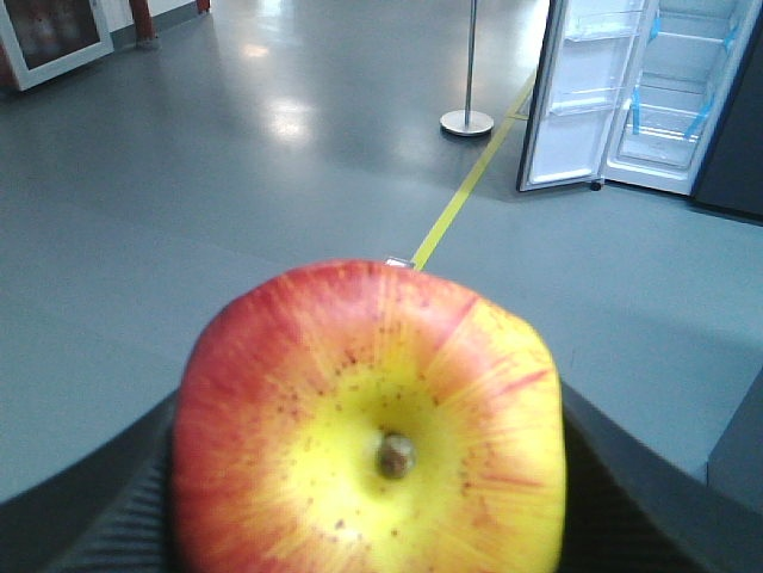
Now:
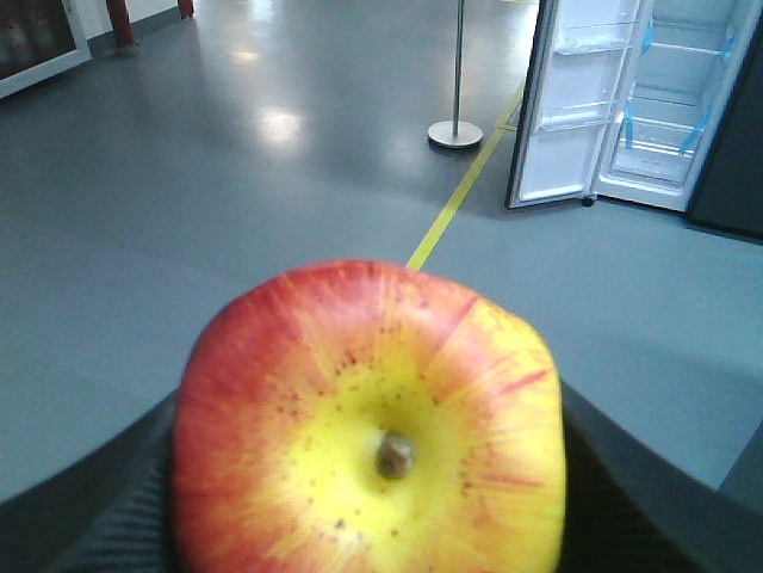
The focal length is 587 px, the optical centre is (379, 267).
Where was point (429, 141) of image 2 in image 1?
[442, 129]
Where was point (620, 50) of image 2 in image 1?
[628, 38]
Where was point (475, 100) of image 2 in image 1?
[486, 91]
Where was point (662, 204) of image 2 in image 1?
[667, 188]
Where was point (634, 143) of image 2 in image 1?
[641, 129]
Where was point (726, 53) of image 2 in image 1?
[730, 41]
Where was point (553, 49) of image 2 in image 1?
[564, 36]
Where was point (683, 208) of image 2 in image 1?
[688, 191]
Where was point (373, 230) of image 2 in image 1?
[389, 212]
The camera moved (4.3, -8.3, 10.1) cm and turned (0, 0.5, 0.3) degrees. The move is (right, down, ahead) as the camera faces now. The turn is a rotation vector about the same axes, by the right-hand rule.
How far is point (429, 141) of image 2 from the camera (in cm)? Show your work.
Match in image 1: (442, 129)
Lens distortion: small
With the camera's turn undone = (442, 129) rotated by (0, -0.5, -0.3) degrees = (436, 129)
Shift in y = 129 − 141 = -12 px
Pixels from centre = 129 − 267 = -138 px
Depth = (focal length × move down − pixels from centre × move ahead) / shift = (587 × (-8.3) − (-138) × 10.1) / (-12) = (-4872.1 − (-1393.8)) / (-12) = -3478.3 / (-12) = 289.9 cm
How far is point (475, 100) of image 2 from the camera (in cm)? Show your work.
Match in image 1: (486, 91)
Lens distortion: small
With the camera's turn undone = (486, 91) rotated by (0, -0.5, -0.3) degrees = (480, 91)
Shift in y = 91 − 100 = -9 px, too small to triangulate
Depth ≈ 333.5 cm
